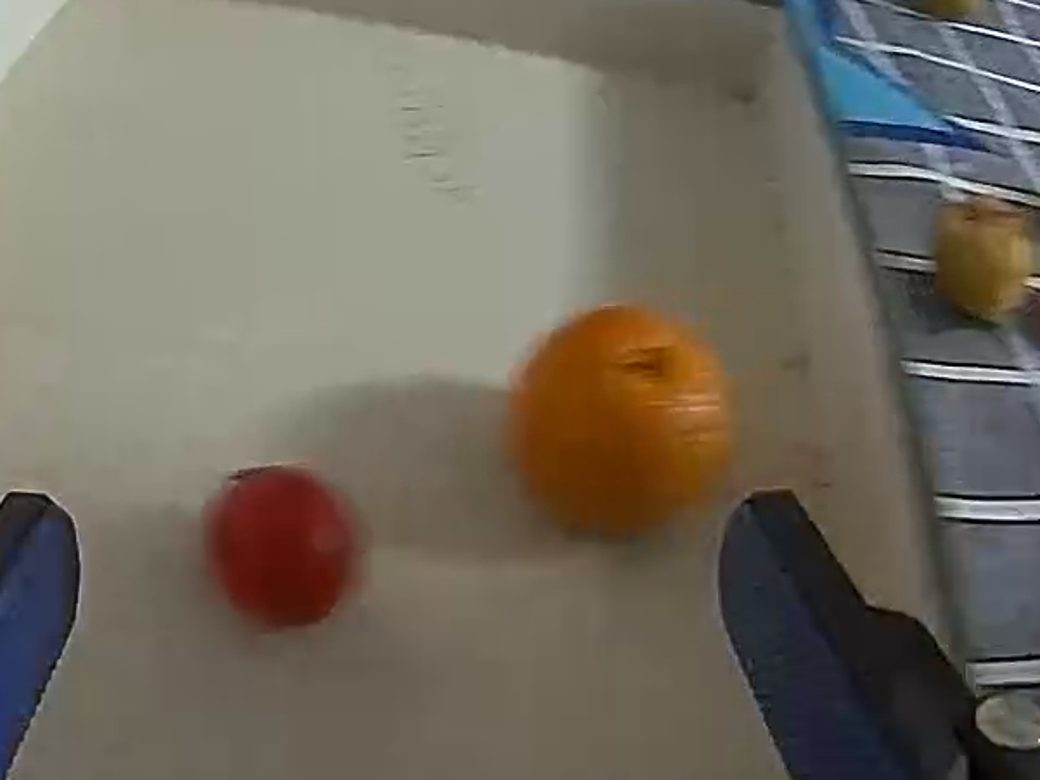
Q1. Which is larger in real life: the orange at [618, 409] or the cherry tomato at [272, 533]?
A1. the orange

Q2. In this wrist-camera image, is the orange at [618, 409] farther from the camera than the tray at [225, 182] or closer to it?
A2. closer

Q3. Which way does the orange at [618, 409] have to go in the picture to reach the tray at [225, 182]? Up or down?
A3. up

Q4. Horizontal position check: is the orange at [618, 409] right or left of the cherry tomato at [272, 533] in the image?
A4. right

